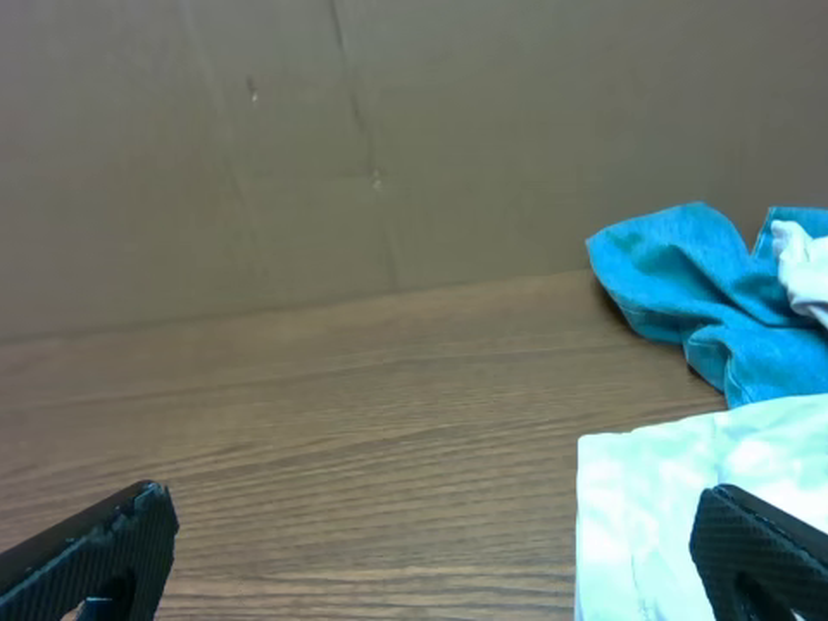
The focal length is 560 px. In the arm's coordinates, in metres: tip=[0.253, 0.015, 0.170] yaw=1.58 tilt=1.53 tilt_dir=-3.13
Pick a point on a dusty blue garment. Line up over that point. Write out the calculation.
Dusty blue garment: pixel (715, 295)
Where the gripper would land: below the picture
Gap right in the picture ≈ 0.193 m
Gap up in the picture ≈ 0.319 m
Picture right, in the arm's axes = (cos(yaw), sin(yaw)) = (cos(1.58), sin(1.58)) = (-0.009, 1.000)
Picture up, in the arm's axes = (-sin(yaw), cos(yaw)) = (-1.000, -0.009)
Move = gap right * picture right + gap up * picture up = 0.193 * (-0.009, 1.000) + 0.319 * (-1.000, -0.009) = (-0.321, 0.190) m
Target = tip + move = (0.253, 0.015) + (-0.321, 0.190) = (-0.068, 0.205) m
Distance to move = sqrt((-0.321)^2 + 0.190^2) = 0.373 m
Already lined up (within 0.02 m)? 0.373 >= 0.02, so no
